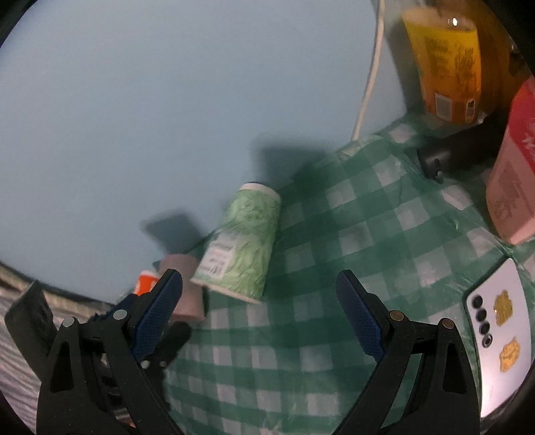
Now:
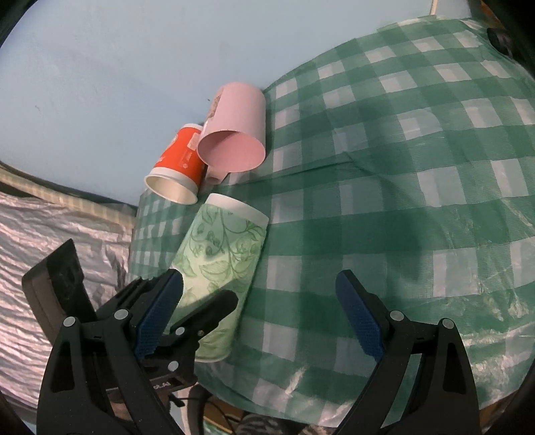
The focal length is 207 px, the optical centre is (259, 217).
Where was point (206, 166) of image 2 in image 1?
hidden
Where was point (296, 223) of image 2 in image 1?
[230, 367]
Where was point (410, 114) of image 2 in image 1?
[302, 298]
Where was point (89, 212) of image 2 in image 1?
[71, 310]
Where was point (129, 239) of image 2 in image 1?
hidden
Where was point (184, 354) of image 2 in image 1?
on the gripper
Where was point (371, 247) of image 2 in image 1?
[271, 387]
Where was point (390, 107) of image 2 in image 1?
[288, 289]
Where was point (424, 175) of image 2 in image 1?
[304, 350]
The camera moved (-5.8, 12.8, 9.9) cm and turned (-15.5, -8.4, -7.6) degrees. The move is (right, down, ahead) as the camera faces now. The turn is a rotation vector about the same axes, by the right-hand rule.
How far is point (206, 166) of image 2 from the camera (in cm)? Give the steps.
Match in image 1: hidden, so can't triangulate
Depth ≈ 31.5 cm
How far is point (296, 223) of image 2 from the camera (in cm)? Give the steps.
Match in image 1: (230, 367)
Lens distortion: too large to triangulate
Depth ≈ 18.0 cm
